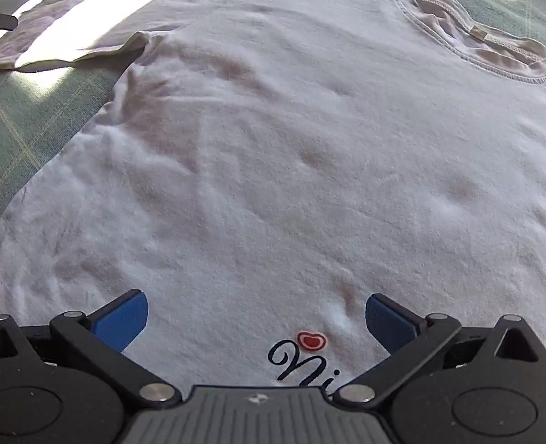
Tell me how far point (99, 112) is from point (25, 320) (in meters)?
0.175

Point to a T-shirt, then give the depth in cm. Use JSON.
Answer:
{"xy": [315, 140], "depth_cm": 20.5}

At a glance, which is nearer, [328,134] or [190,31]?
[328,134]

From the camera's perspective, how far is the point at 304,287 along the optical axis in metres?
0.181

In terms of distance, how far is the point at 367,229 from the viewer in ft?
0.605

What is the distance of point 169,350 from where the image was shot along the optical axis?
0.586 ft

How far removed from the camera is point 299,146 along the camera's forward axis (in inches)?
8.07

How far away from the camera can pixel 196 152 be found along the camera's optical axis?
0.214 metres

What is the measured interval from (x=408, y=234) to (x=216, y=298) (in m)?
0.114

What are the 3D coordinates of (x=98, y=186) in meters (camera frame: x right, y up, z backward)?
(-0.124, 0.025, -0.219)

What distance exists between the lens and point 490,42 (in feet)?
0.724

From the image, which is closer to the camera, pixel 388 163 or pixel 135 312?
pixel 135 312

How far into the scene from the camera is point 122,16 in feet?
0.952

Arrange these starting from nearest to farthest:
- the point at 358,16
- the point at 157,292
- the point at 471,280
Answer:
the point at 471,280 → the point at 157,292 → the point at 358,16

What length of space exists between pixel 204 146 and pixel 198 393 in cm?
17.9

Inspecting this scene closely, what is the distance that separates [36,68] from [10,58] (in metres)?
0.085

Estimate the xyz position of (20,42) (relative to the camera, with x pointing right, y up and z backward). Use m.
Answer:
(-0.340, 0.245, -0.316)

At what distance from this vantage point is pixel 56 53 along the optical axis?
287 mm
